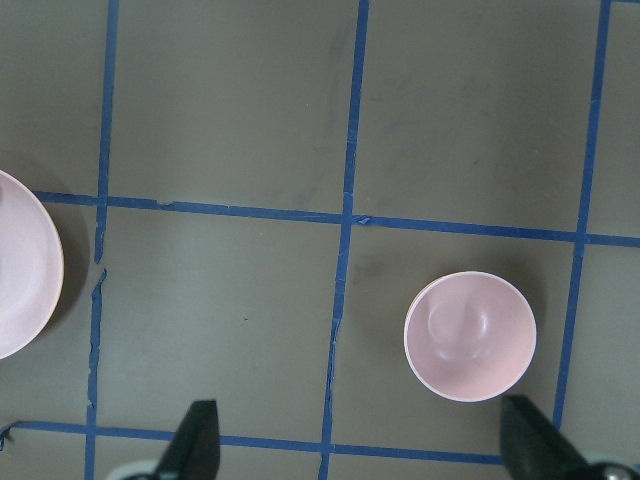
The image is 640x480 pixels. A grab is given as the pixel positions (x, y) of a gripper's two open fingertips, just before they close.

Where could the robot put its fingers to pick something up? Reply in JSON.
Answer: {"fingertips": [[450, 351], [463, 408]]}

